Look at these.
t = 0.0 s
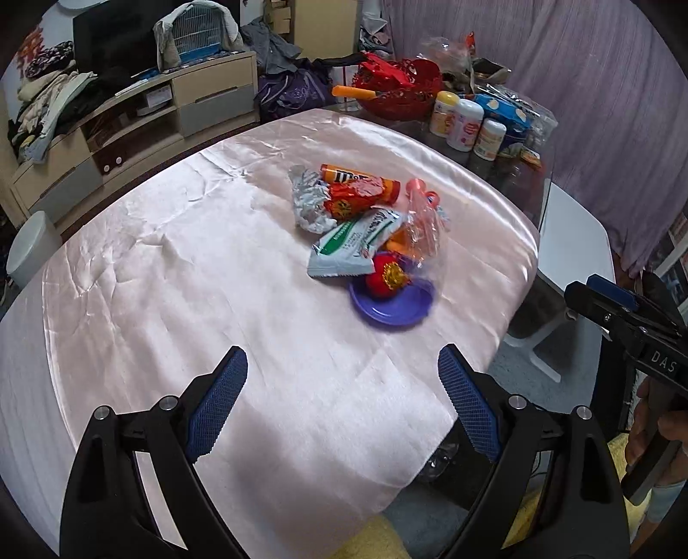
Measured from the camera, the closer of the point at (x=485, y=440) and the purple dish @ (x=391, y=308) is the point at (x=485, y=440).
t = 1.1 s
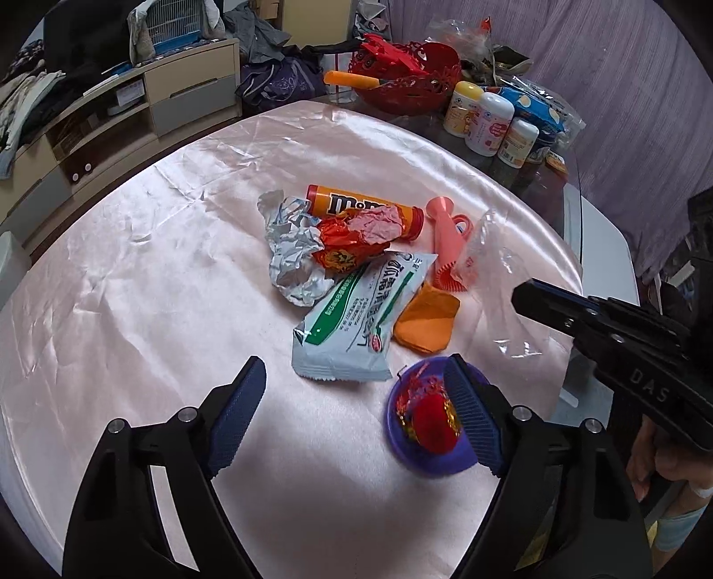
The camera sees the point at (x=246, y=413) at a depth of 9.0cm.
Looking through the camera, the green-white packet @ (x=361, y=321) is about 16.7cm away.
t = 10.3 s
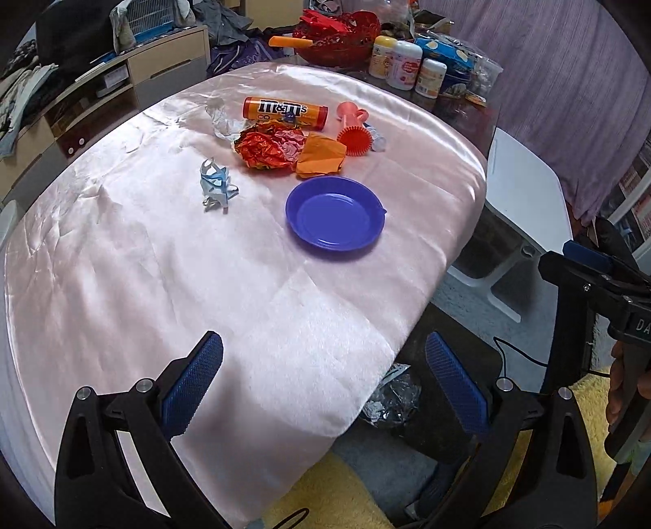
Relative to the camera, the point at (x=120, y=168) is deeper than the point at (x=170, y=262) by 5.3cm.
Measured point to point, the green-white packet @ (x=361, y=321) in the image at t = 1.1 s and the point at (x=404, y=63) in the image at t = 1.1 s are 45.4cm apart.
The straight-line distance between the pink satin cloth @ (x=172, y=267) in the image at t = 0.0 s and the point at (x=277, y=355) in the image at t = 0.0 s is 15.6cm.
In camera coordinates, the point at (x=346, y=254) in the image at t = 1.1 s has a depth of 17.9cm.
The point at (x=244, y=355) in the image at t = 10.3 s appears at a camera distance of 14.3cm.
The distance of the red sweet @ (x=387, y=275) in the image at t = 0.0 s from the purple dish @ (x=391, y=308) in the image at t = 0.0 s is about 3.2cm.
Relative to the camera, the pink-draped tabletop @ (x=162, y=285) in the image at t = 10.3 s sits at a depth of 15.9cm.
